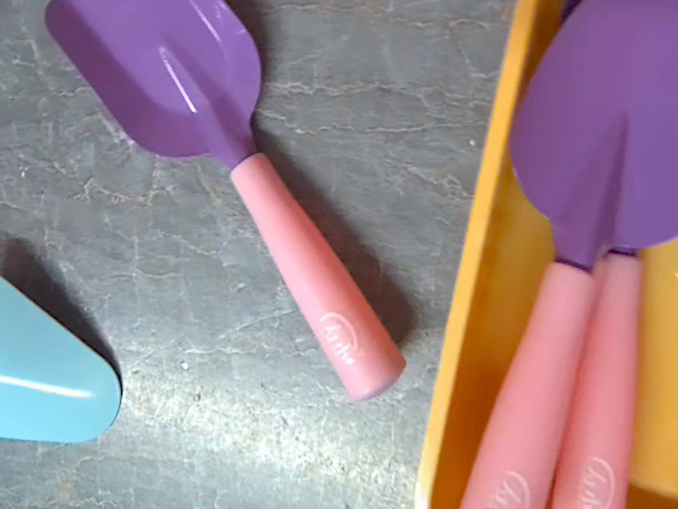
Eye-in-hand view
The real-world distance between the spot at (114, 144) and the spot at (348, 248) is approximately 12 cm.
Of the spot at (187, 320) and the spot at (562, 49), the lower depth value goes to the spot at (562, 49).
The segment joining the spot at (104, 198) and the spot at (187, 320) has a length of 6 cm.
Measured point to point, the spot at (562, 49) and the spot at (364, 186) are 10 cm apart.
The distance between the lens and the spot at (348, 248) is 29 cm.
